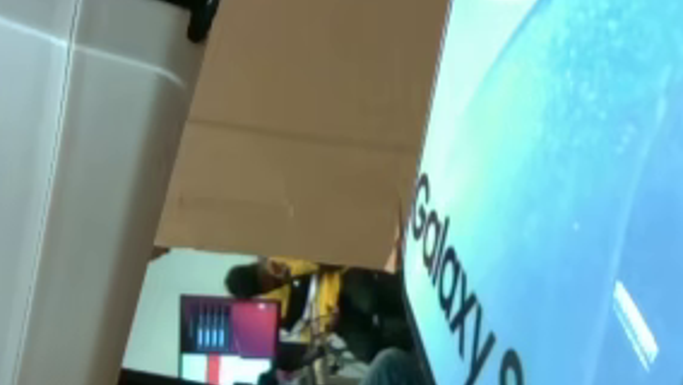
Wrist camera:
Camera-to-point at 229,128 range? Use m.
Answer:
0.87
What's the range from the camera to the point at 179,311? Use m.
Answer:
3.51
i need the depth for the point at 85,90
Use m.
Answer:
0.26
Which has the larger depth value, the point at 200,198 or the point at 212,309?
Answer:
point at 212,309
what is distance of the point at 299,1 to the camera
Use m.
Answer:
0.81
